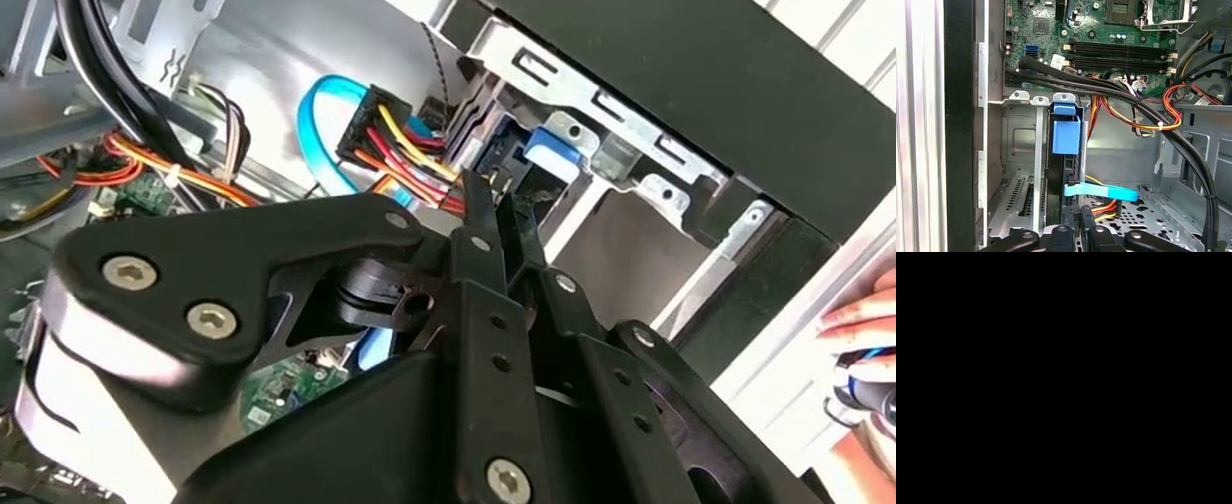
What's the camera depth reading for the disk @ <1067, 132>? 16.4 centimeters
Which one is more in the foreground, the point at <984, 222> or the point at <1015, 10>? the point at <984, 222>
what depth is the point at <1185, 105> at 26.7 centimeters
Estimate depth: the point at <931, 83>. 30.1 centimeters
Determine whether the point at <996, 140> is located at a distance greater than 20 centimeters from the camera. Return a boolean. true
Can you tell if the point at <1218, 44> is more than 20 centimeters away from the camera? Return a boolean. true
